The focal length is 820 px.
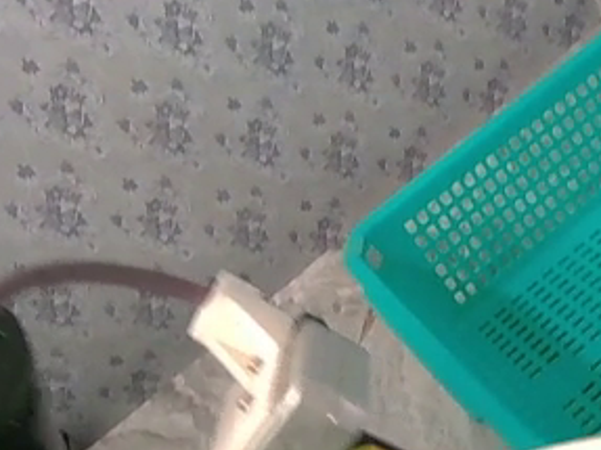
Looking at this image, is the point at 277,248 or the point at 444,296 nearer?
the point at 444,296

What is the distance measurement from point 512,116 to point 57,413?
501 millimetres

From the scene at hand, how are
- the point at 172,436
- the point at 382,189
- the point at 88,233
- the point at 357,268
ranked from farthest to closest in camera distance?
the point at 382,189, the point at 88,233, the point at 172,436, the point at 357,268

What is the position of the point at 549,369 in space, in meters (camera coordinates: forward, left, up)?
(0.517, -0.161, -0.093)

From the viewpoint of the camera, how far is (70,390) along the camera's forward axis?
778 millimetres

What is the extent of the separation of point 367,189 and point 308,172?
0.230 ft

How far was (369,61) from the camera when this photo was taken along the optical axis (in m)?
0.780

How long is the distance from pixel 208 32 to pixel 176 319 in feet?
0.894

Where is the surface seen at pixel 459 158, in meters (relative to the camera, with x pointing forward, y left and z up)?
(0.558, -0.110, 0.046)

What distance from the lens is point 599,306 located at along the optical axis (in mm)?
531

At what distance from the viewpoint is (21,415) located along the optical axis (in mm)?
228

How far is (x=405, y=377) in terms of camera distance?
1.924 ft

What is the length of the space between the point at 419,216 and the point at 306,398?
0.347m

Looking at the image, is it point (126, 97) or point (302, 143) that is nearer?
point (126, 97)

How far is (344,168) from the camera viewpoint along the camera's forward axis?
81.0 cm

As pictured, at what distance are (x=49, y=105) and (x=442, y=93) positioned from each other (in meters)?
0.379

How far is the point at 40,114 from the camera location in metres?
0.681

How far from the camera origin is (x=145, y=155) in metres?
0.726

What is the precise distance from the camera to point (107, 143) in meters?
0.710

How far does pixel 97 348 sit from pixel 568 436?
0.456 m

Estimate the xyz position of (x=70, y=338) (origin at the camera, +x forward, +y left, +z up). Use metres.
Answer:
(0.755, 0.205, -0.101)

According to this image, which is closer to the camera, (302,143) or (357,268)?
(357,268)

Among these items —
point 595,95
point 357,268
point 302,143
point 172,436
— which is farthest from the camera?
point 302,143
